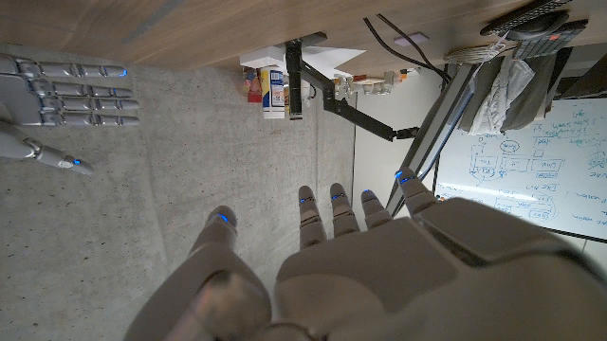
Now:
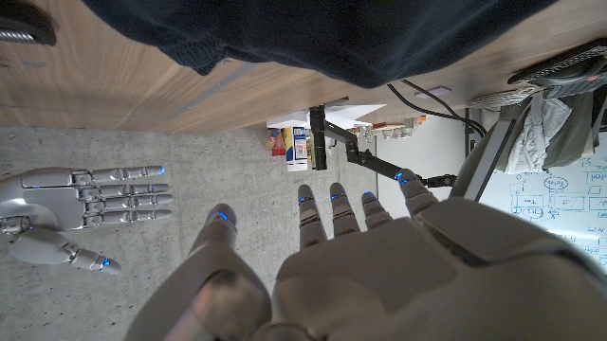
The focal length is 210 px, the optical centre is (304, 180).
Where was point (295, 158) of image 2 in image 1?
[272, 105]
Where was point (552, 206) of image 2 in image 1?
[503, 166]
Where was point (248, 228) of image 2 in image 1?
[222, 176]
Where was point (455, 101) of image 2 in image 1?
[433, 54]
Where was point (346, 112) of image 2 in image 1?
[326, 56]
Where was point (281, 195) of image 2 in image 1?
[257, 145]
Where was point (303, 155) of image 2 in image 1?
[280, 103]
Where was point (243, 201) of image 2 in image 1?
[217, 147]
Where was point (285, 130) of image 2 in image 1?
[261, 73]
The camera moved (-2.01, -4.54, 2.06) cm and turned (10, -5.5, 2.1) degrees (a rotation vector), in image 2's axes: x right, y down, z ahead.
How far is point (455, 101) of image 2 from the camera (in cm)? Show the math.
Match in image 1: (433, 54)
Lens distortion: small, but non-square pixels can throw off triangulation
Depth ≈ 81.8 cm
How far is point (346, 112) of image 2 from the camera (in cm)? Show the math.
Match in image 1: (326, 56)
Lens distortion: small, but non-square pixels can throw off triangulation
Depth ≈ 84.8 cm
